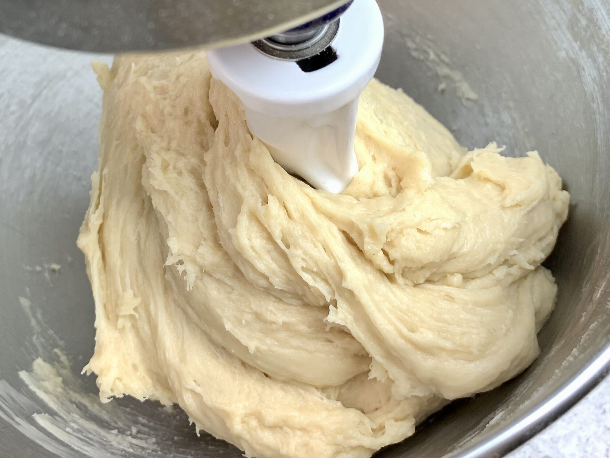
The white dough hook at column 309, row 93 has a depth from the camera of 31.1 centimeters.
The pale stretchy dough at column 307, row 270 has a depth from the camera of 38.1 centimeters.
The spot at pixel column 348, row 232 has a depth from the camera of 38.5 centimeters.
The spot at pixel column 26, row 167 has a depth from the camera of 45.9 centimeters.
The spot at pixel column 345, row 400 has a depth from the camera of 40.9 centimeters.
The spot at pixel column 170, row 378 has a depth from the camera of 40.3 centimeters.
